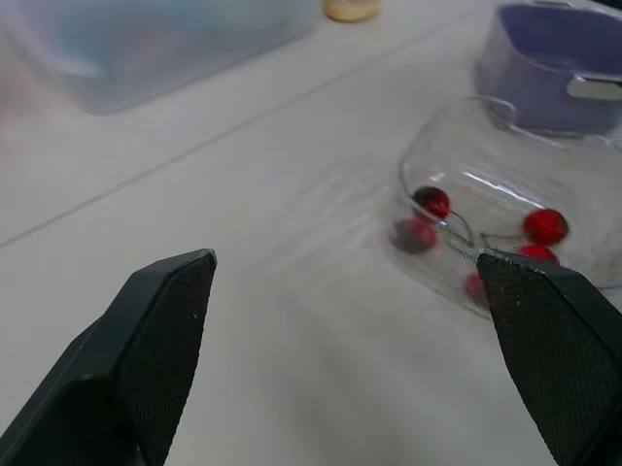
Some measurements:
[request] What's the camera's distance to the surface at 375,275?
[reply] Roughly 11.1 in from the viewpoint.
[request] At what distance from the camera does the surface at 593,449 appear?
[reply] Approximately 2.4 in.
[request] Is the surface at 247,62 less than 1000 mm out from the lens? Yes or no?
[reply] yes
